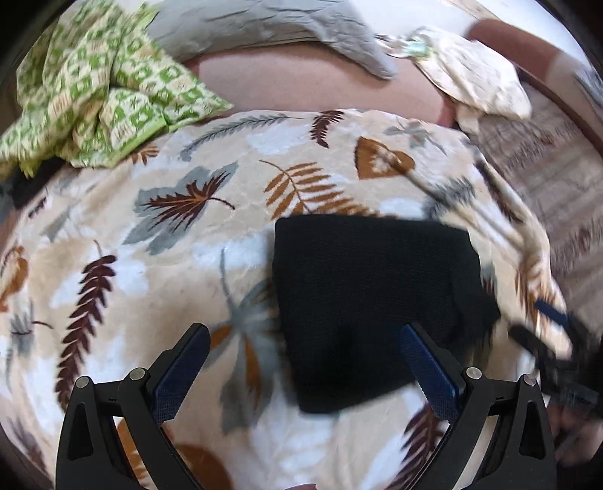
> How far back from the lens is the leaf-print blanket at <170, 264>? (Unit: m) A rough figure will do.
0.21 m
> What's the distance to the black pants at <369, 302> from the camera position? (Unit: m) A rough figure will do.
0.17 m
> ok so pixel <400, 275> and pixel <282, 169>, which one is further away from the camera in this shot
Pixel <282, 169>
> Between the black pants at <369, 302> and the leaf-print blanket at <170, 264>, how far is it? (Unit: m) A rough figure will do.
0.19 m
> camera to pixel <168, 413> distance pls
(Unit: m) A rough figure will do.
0.06 m
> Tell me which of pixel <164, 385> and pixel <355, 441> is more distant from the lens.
Pixel <355, 441>
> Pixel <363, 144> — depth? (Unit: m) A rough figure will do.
0.36 m
